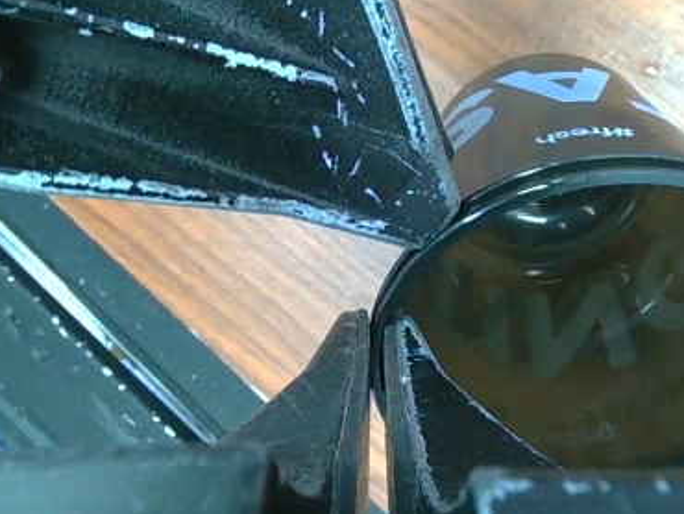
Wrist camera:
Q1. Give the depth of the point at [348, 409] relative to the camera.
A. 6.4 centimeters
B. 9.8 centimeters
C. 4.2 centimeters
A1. B

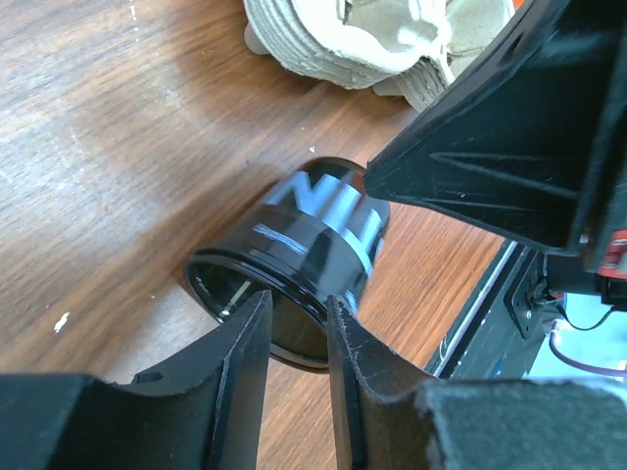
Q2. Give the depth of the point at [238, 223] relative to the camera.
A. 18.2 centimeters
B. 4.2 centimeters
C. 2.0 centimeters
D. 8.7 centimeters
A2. A

